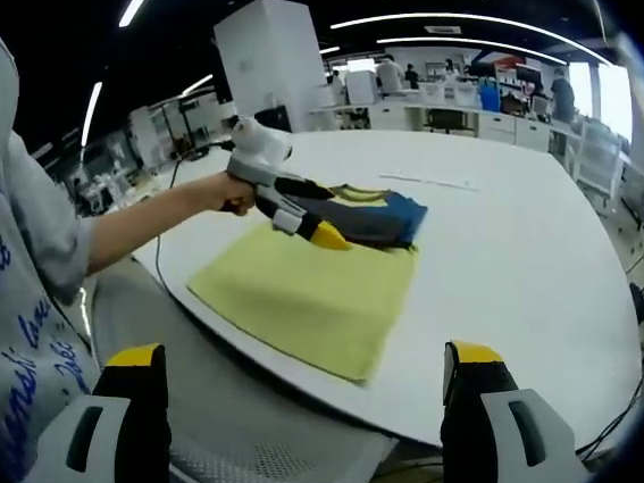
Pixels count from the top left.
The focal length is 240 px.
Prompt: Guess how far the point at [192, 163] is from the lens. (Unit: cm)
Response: Its depth is about 143.4 centimeters.

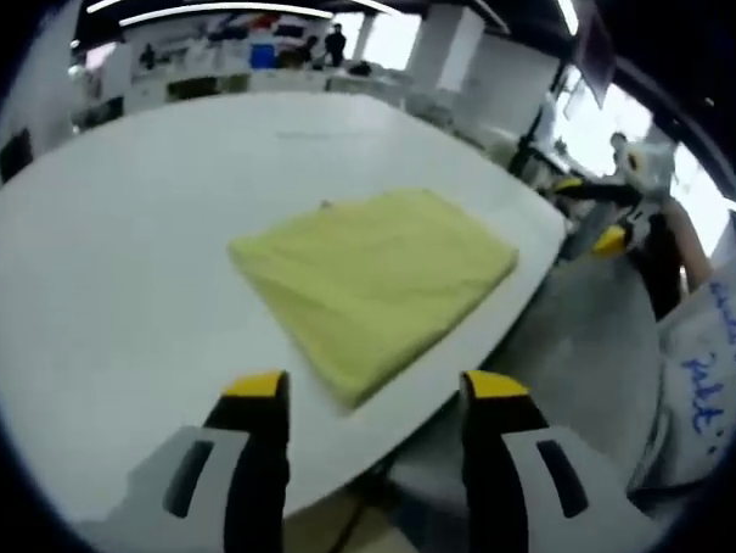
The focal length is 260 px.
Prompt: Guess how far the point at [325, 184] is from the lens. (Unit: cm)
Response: Its depth is about 39.2 centimeters.

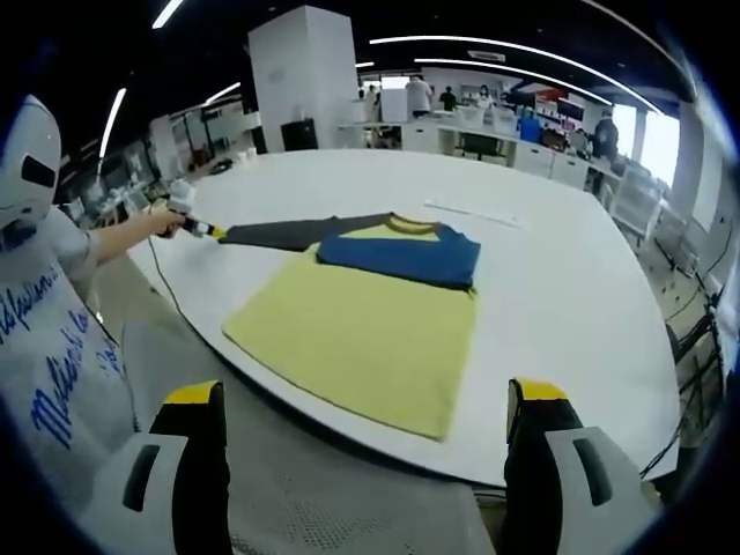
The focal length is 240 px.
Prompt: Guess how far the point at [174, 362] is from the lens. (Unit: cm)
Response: Its depth is about 32.4 centimeters.

